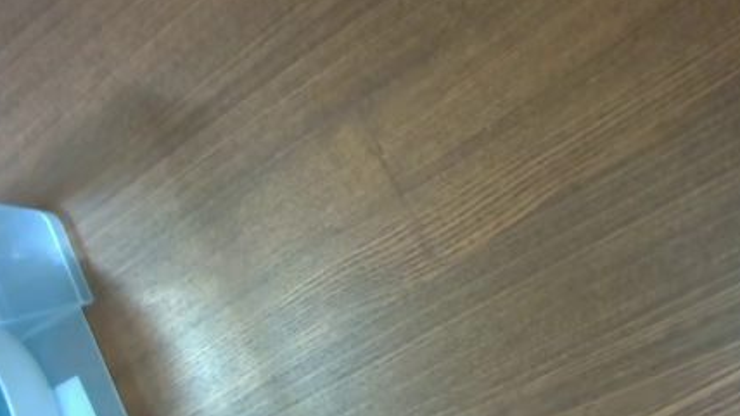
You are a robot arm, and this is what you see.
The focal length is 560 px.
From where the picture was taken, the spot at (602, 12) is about 28.1 cm away.
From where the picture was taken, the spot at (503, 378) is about 28.8 cm away.
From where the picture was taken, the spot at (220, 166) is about 35.1 cm away.
